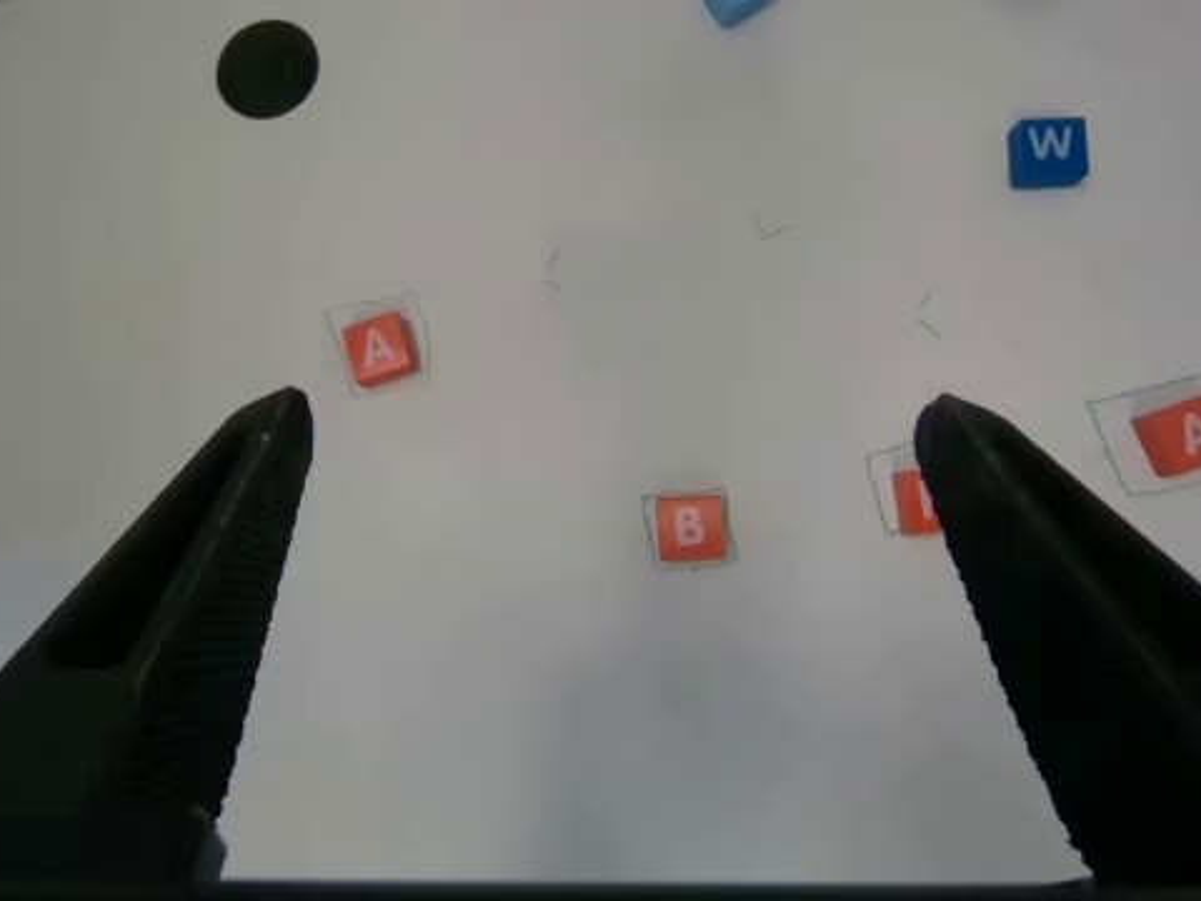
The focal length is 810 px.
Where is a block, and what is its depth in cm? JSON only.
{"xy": [1187, 436], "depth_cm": 36.2}
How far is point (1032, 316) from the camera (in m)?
0.389
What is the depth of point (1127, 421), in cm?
37.9
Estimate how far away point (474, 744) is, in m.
0.388
